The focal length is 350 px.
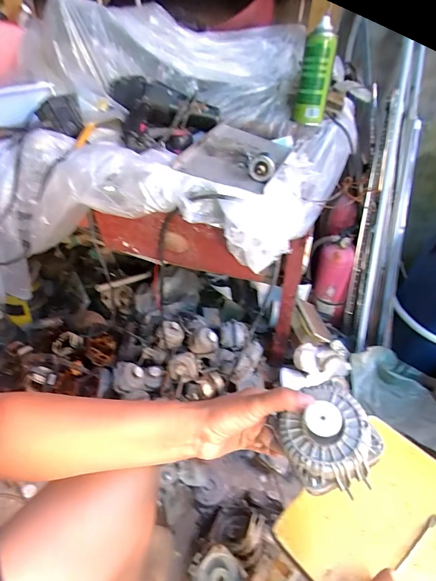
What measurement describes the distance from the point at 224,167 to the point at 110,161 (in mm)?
197

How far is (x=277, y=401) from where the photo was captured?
327 millimetres

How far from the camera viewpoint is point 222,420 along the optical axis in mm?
335

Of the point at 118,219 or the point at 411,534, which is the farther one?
the point at 118,219

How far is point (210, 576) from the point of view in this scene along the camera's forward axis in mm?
610

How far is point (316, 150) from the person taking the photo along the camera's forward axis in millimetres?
720

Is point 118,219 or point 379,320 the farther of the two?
point 379,320

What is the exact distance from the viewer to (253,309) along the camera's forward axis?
4.113ft

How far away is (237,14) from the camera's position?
74.8 centimetres

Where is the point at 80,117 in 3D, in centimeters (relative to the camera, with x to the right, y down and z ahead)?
(-27.8, -34.9, 69.9)

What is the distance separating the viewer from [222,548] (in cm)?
62.0

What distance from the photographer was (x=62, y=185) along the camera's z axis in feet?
1.943

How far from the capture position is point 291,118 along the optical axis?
2.392ft

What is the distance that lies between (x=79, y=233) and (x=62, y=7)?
0.547 m

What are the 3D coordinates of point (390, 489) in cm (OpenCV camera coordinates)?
(21.7, 24.9, 43.3)

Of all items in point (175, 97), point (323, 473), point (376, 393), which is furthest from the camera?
point (376, 393)

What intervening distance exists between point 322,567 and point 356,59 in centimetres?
126.7

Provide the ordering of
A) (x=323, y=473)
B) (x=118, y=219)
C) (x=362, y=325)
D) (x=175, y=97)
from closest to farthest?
(x=323, y=473), (x=118, y=219), (x=175, y=97), (x=362, y=325)

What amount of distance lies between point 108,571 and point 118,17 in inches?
38.60

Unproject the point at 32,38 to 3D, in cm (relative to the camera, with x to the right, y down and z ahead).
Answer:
(-46.3, -62.8, 86.3)

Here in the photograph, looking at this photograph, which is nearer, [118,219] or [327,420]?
[327,420]

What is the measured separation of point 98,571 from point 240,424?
235mm

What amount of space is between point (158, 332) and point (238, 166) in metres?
0.619
